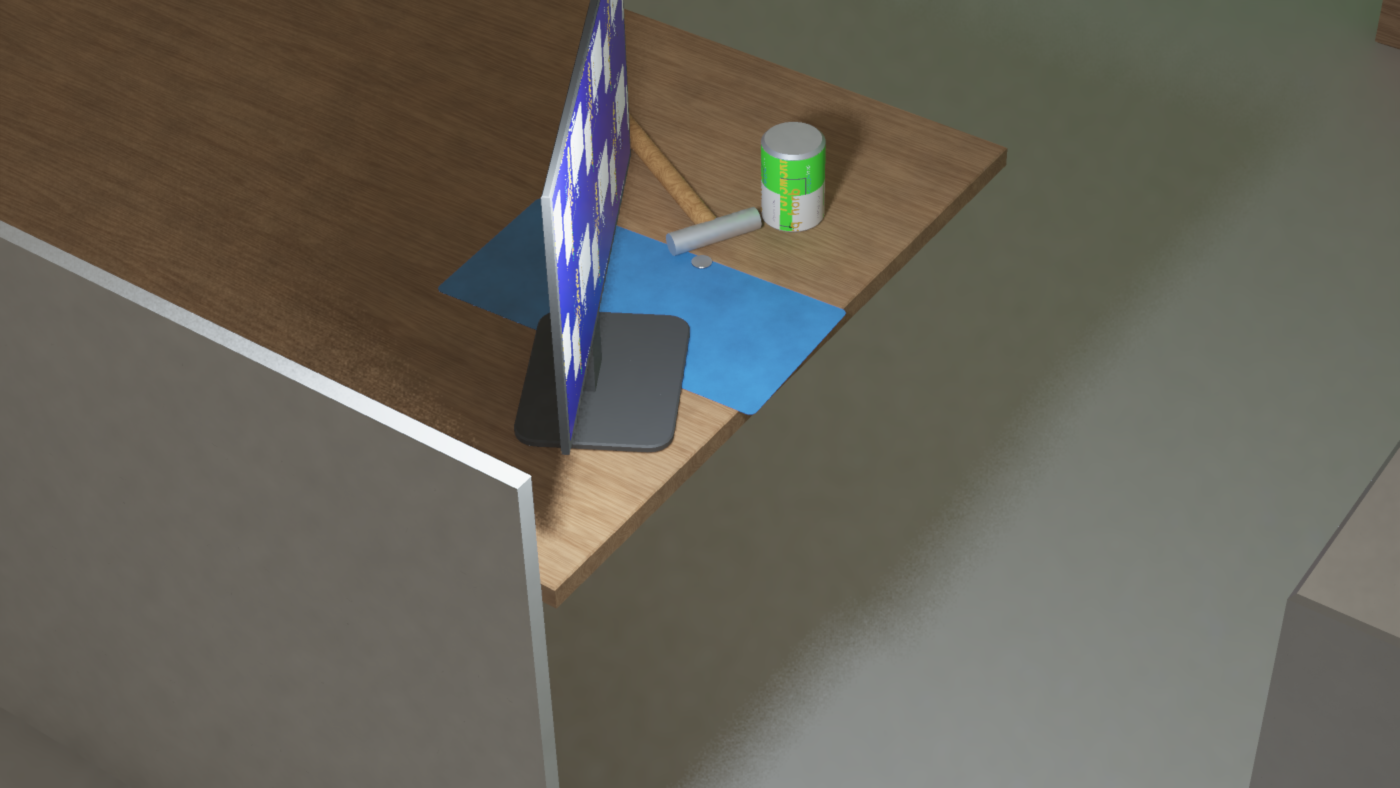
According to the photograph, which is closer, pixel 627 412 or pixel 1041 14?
pixel 627 412

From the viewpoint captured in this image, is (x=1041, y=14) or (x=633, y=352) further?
(x=1041, y=14)

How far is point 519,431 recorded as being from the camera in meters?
2.51

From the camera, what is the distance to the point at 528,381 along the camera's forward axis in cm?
257.0

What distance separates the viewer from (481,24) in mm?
3131

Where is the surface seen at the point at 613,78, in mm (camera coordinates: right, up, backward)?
(-91, 331, -2500)

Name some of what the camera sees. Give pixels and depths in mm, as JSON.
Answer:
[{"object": "monitor", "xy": [577, 268], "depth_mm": 2301}]

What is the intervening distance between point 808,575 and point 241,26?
1.09 m

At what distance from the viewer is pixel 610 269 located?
2.73 m

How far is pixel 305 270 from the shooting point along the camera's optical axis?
8.997 feet

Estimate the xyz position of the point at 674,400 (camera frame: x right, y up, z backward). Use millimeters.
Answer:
(-27, -7, -2542)

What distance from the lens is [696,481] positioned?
11.601 ft

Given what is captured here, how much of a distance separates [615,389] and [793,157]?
0.36m

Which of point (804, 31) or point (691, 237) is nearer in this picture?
point (691, 237)

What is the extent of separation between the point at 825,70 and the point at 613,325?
1.82m

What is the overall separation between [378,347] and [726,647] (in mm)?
856

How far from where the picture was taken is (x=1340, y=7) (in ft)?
14.70

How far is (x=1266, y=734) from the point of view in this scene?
154.2cm
